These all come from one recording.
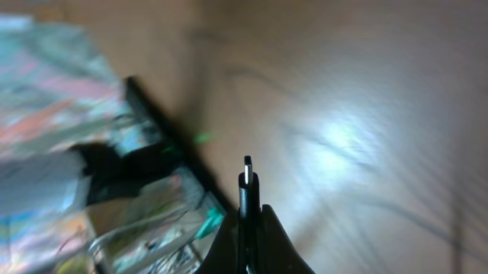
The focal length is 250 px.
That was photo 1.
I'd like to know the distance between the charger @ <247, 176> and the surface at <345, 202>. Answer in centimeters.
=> They're about 19.8 cm apart.
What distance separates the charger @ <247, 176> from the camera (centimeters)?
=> It's 8.7 cm away.
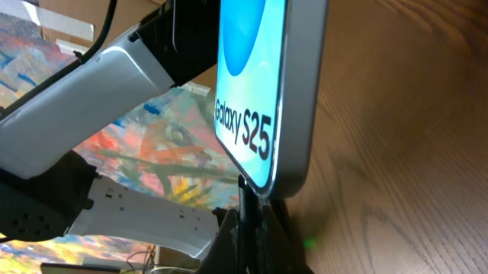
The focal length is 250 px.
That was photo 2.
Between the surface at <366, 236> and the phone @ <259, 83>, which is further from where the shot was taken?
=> The more distant is the surface at <366, 236>.
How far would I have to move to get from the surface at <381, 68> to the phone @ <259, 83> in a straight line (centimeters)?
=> Roughly 39.8 cm in a straight line.
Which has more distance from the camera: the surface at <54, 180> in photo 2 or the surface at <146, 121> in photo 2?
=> The surface at <146, 121> in photo 2 is more distant.
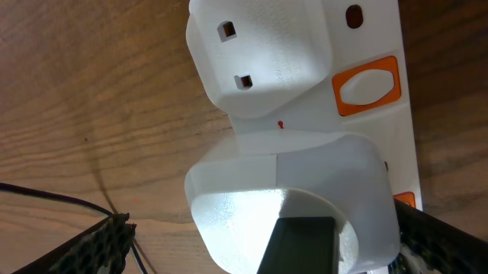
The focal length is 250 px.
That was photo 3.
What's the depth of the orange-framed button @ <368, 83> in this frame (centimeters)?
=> The orange-framed button @ <368, 83> sits about 8.2 cm away.
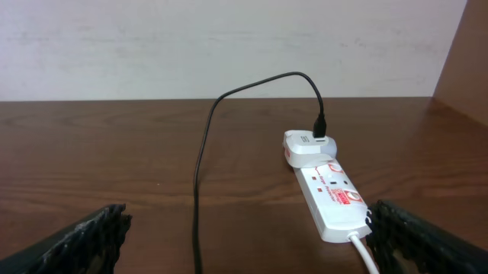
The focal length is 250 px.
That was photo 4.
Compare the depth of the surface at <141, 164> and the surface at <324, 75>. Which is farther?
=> The surface at <324, 75>, by depth.
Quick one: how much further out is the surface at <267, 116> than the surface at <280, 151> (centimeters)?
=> About 11.8 cm further away.
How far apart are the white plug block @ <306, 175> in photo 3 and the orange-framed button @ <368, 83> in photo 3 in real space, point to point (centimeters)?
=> About 4.0 cm apart.
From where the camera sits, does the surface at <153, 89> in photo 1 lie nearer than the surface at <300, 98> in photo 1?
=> No
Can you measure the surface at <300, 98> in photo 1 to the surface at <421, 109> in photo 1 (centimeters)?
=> It comes to 10.5 cm.
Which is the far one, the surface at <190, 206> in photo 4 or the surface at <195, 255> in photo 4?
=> The surface at <190, 206> in photo 4 lies farther out.
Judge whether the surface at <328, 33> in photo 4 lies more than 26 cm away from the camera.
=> Yes
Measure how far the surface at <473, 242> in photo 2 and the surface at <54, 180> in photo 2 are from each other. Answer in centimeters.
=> Approximately 44.2 cm.
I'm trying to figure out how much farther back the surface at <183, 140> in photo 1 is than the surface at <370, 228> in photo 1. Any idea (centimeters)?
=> Close to 20.3 cm.
